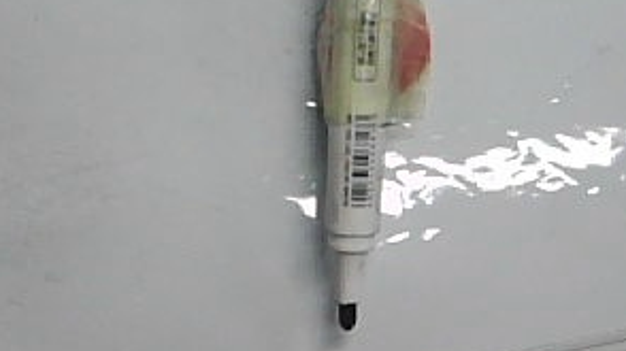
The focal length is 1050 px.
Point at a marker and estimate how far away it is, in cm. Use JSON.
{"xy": [358, 71], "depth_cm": 26.0}
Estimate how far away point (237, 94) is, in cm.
28.2
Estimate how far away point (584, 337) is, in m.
0.298
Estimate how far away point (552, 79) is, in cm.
29.3
